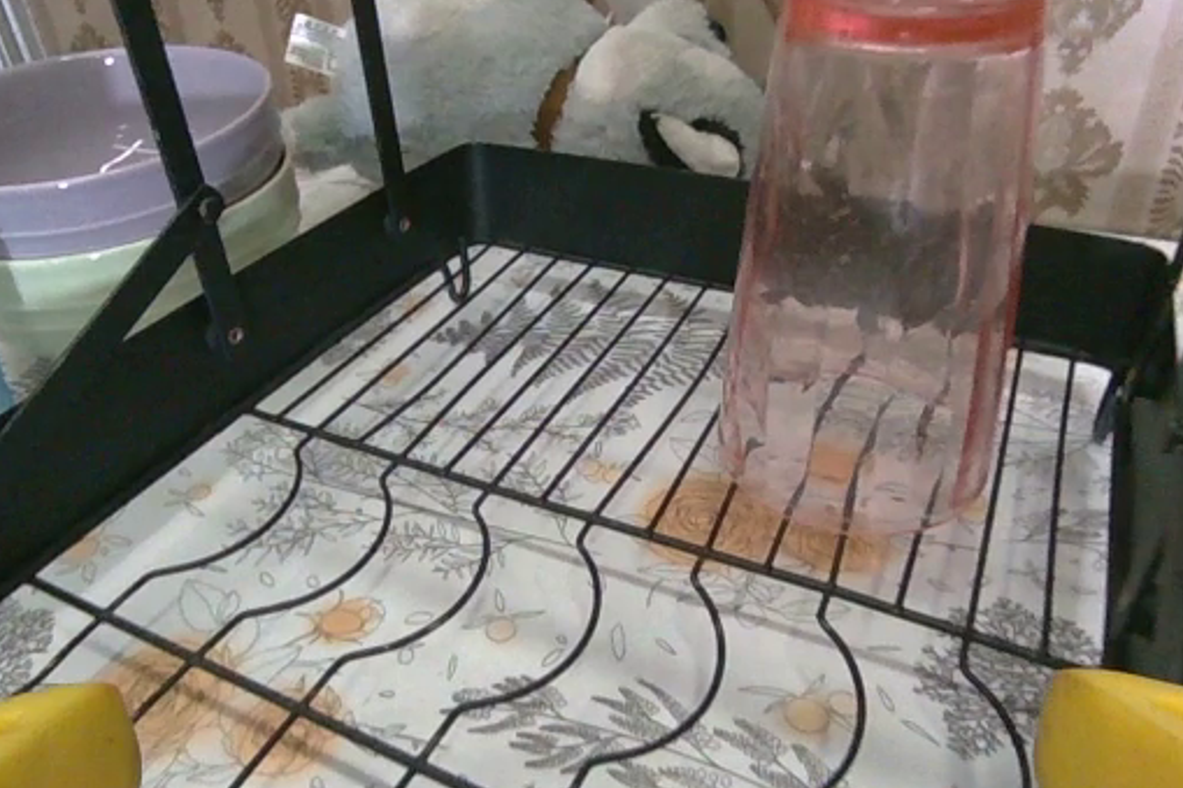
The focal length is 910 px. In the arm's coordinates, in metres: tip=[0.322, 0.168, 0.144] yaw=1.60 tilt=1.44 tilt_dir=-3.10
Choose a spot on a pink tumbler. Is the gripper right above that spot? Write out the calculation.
Pink tumbler: at (877, 289)
Where the gripper would land: below the image
Error right in the image ~ 0.074 m
Error up in the image ~ 0.144 m
Image right, in the arm's axes = (cos(yaw), sin(yaw)) = (cos(1.60), sin(1.60)) = (-0.029, 1.000)
Image up, in the arm's axes = (-sin(yaw), cos(yaw)) = (-1.000, -0.029)
Move = error right * image right + error up * image up = 0.074 * (-0.029, 1.000) + 0.144 * (-1.000, -0.029) = (-0.146, 0.070) m
New position = tip + move = (0.322, 0.168) + (-0.146, 0.070) = (0.176, 0.238) m
Distance to move = sqrt((-0.146)**2 + 0.070**2) = 0.162 m
Lined up (within 0.02 m)? 0.162 >= 0.02, so no
